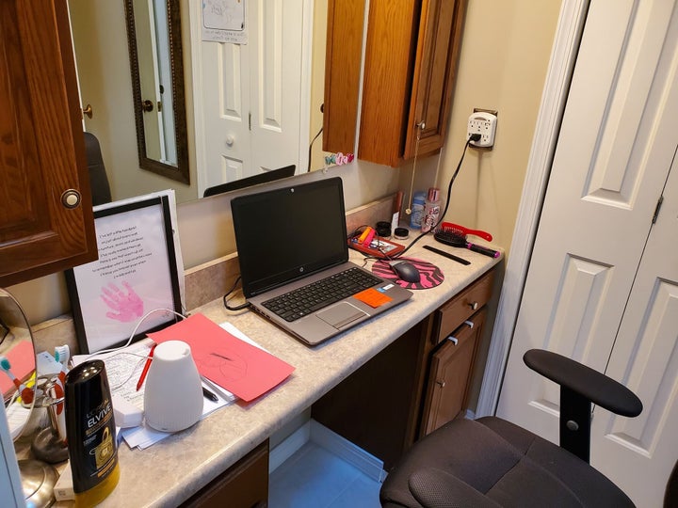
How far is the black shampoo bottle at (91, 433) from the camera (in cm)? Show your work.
Endpoints: (83, 361), (99, 504)
Physical span ≈ 20.7 cm
Span in pixels = √((99 - 83)² + (504 - 361)²) = 144 px
Focal length ≈ 480 px
Distance from the camera = focal length · physical span / span in pixels = 480 · 20.7 / 144 = 69.0 cm
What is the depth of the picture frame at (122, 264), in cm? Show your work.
Endpoints: (120, 200), (120, 345)
Physical span ≈ 32.5 cm
Span in pixels = 345 - 200 = 145 px
Distance from the camera = focal length · physical span / span in pixels = 480 · 32.5 / 145 = 107.6 cm
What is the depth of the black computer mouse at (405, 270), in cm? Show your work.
Endpoints: (389, 264), (420, 276)
Physical span ≈ 10.0 cm
Span in pixels = √((420 - 389)² + (276 - 264)²) = 33 px
Distance from the camera = focal length · physical span / span in pixels = 480 · 10.0 / 33 = 145.5 cm
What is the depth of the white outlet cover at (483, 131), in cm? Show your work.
Endpoints: (482, 110), (482, 148)
Physical span ≈ 13.1 cm
Span in pixels = 148 - 110 = 38 px
Distance from the camera = focal length · physical span / span in pixels = 480 · 13.1 / 38 = 165.5 cm
